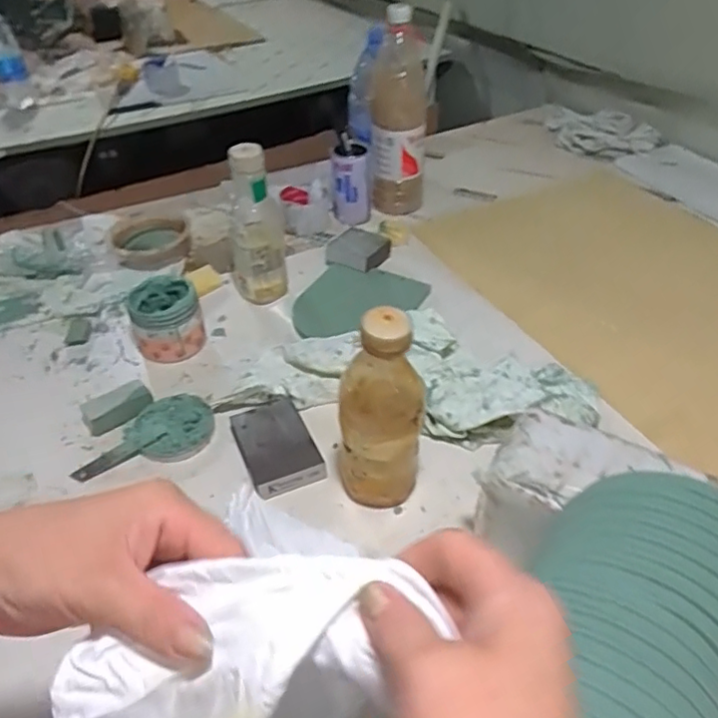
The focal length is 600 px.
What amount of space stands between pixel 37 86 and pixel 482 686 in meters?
1.699

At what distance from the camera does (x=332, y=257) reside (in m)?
0.887

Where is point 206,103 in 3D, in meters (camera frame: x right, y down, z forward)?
(-0.360, -0.606, 1.431)

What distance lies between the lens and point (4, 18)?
1.429m

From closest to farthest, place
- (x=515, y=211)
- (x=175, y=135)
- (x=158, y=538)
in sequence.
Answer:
1. (x=158, y=538)
2. (x=515, y=211)
3. (x=175, y=135)

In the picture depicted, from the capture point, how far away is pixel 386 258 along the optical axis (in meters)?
0.897

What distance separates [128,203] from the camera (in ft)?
3.594

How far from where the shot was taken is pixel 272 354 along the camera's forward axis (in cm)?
74.0

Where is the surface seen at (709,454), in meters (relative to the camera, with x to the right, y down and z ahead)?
(0.358, 0.097, 0.617)

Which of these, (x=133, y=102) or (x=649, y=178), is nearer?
(x=649, y=178)

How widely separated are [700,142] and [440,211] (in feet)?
1.733

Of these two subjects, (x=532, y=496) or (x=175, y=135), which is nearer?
(x=532, y=496)

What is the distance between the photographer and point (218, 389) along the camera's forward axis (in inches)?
28.32

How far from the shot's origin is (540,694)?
0.179 metres

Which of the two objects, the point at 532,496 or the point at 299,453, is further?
the point at 299,453

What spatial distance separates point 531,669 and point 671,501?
24.1 centimetres

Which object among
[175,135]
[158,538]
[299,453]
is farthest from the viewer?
[175,135]

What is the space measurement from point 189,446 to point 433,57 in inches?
56.65

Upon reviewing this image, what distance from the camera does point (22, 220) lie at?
1.016m

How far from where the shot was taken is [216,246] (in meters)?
1.002

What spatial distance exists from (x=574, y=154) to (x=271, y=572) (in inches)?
46.47

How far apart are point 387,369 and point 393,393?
0.065 ft

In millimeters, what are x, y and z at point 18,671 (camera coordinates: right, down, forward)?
(-264, 242, 469)
